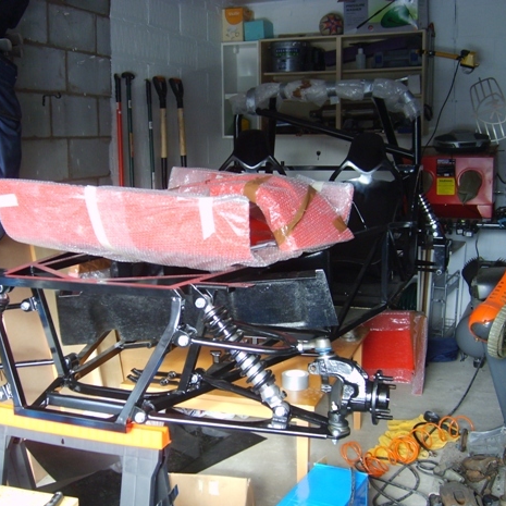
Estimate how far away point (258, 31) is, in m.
5.38
